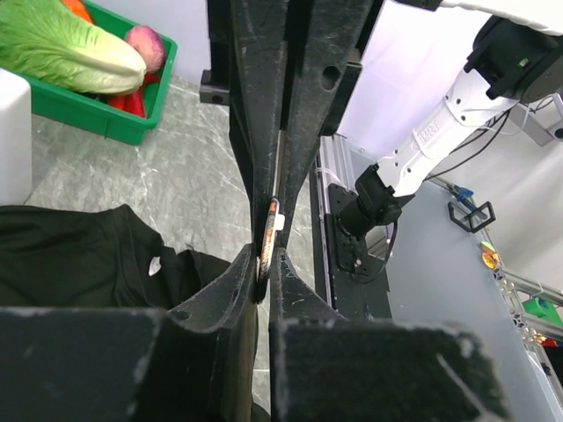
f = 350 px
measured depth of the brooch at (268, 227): 5 inches.
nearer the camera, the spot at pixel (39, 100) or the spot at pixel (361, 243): The spot at pixel (39, 100).
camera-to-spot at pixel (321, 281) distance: 22 inches.
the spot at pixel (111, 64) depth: 18 inches.
